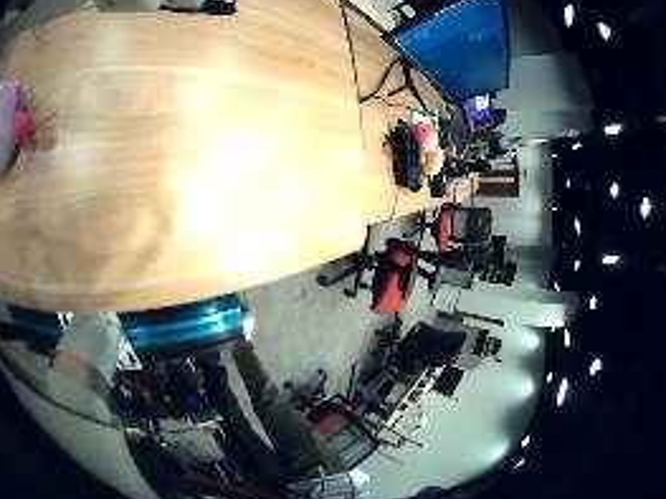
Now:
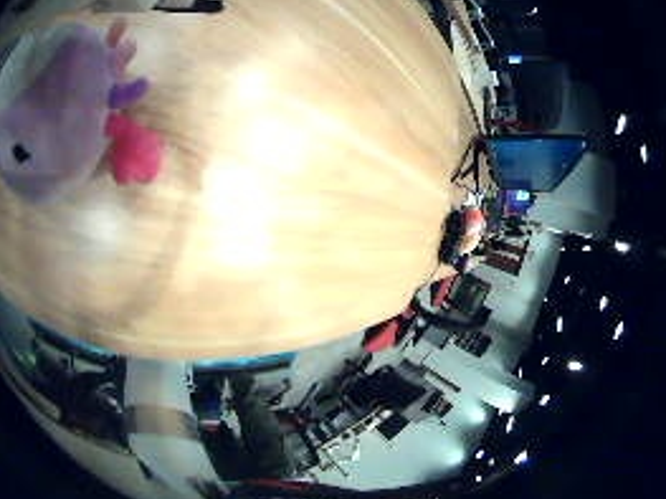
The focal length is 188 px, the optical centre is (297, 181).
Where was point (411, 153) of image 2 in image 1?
[262, 64]
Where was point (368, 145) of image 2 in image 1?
[192, 67]
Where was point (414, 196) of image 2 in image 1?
[287, 104]
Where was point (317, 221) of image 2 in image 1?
[151, 140]
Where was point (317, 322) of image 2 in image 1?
[209, 259]
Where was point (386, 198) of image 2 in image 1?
[237, 109]
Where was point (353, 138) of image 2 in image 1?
[171, 66]
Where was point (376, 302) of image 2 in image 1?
[297, 233]
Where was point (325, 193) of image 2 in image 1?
[152, 115]
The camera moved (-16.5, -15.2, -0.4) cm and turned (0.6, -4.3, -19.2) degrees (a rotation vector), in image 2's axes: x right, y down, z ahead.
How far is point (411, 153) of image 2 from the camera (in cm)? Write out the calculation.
Match in image 1: (262, 64)
Lens distortion: too large to triangulate
Depth by eye ≈ 29.1 cm
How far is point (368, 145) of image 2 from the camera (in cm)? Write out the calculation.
Match in image 1: (192, 67)
Lens distortion: too large to triangulate
Depth by eye ≈ 23.6 cm
